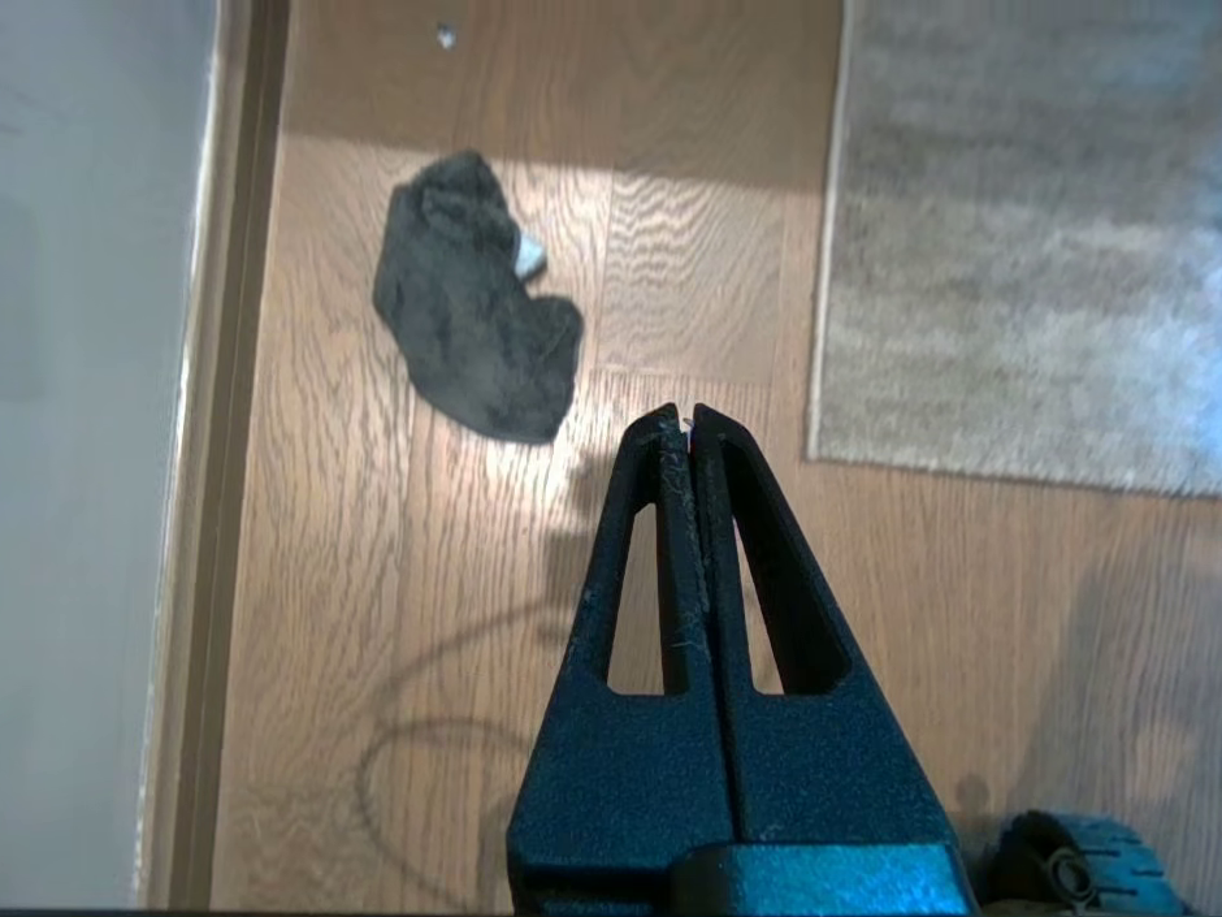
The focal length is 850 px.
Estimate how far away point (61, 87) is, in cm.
38.7
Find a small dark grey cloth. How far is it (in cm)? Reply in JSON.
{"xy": [488, 340], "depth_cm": 56.4}
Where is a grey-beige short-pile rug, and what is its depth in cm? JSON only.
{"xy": [1135, 271], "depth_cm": 61.3}
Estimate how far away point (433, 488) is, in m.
0.609
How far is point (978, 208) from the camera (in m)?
0.609
